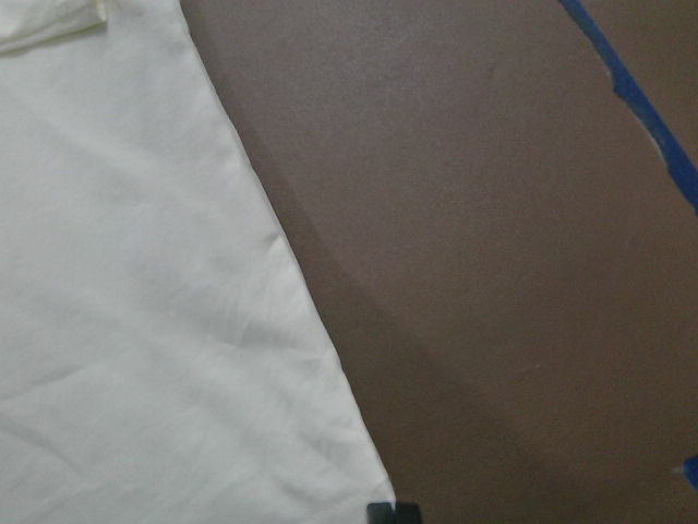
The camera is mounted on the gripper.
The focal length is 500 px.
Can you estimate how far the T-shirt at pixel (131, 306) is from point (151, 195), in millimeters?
about 51 millimetres
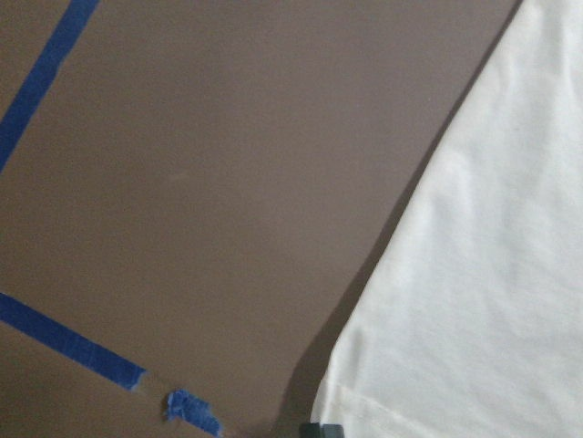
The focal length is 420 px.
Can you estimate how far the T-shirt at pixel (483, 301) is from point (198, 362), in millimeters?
about 117 millimetres
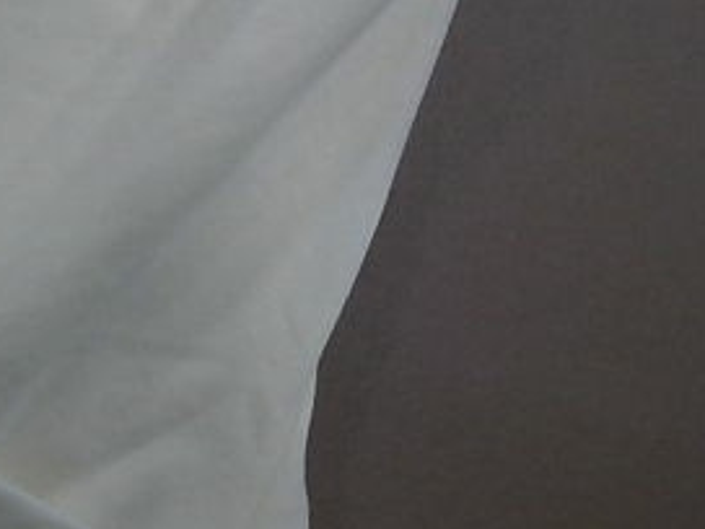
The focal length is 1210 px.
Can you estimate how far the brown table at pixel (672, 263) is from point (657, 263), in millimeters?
about 5 millimetres
